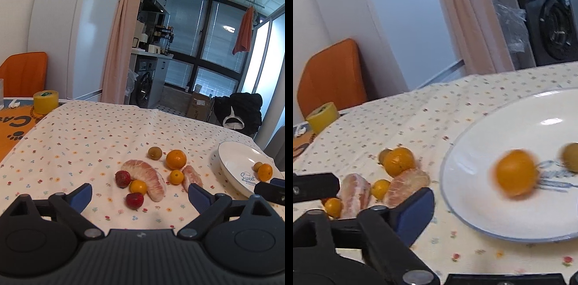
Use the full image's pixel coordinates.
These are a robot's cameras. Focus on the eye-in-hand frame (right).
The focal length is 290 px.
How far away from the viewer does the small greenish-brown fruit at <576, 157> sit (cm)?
That's 23.8 centimeters.

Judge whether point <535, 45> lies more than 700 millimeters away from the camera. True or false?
true

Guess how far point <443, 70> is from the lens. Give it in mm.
Somewhere near 1270 millimeters.

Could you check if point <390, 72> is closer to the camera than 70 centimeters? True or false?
false

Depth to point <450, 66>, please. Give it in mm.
It's roughly 1293 millimeters from the lens.

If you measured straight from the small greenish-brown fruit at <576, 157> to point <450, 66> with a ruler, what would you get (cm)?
111.3 centimeters

